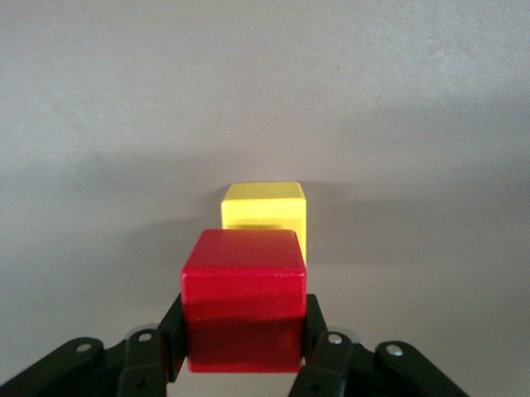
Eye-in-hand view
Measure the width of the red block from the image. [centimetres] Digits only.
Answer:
5.0
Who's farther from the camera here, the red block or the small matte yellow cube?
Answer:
small matte yellow cube
